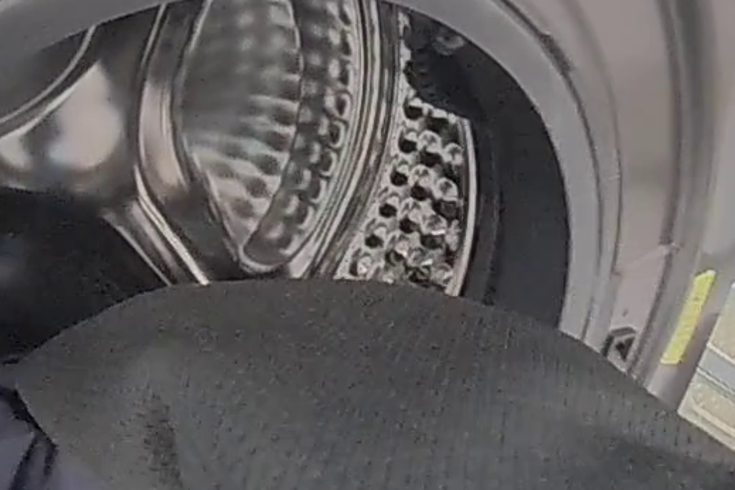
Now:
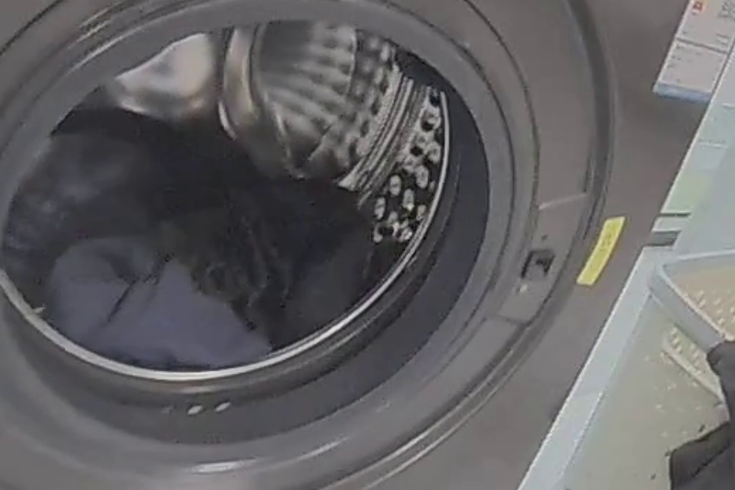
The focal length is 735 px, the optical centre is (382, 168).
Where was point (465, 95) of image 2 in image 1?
[540, 109]
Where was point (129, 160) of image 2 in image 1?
[20, 257]
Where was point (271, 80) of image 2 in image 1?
[202, 133]
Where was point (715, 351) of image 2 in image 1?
out of view
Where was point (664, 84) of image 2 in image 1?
out of view
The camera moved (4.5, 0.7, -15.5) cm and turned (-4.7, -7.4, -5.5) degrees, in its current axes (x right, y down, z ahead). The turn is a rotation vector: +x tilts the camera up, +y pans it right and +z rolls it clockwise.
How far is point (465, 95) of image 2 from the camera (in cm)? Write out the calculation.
Same point in image 1: (540, 109)
Lens distortion: small
With the camera's turn undone = (540, 109) rotated by (4.7, 7.4, 5.5) degrees = (653, 65)
Disparity in x = 653 - 465 = 188 px
Pixels from centre = 653 - 382 = 271 px
Depth = (focal length × move right - pixels from centre × move ahead) / disparity = (735 × 4.5 - 271 × (-15.5)) / 188 = (3307.5 - (-4200.5)) / 188 = 7508 / 188 = 39.9 cm
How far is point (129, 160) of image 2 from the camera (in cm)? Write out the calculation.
Same point in image 1: (20, 257)
Lens distortion: too large to triangulate
Depth by eye ≈ 63.0 cm
